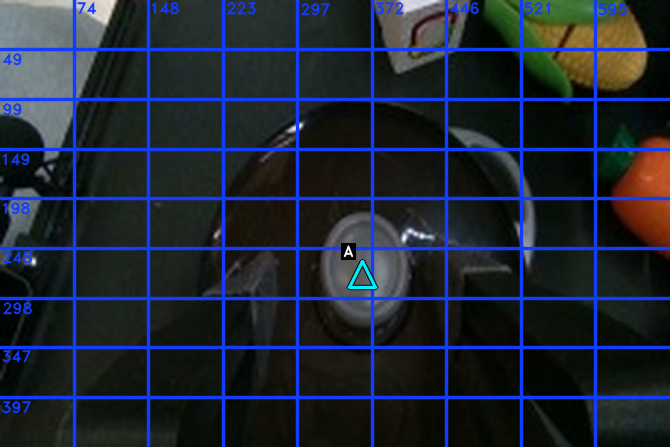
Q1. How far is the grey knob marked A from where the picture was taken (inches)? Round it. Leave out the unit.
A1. 6

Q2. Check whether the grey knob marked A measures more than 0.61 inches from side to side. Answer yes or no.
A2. yes

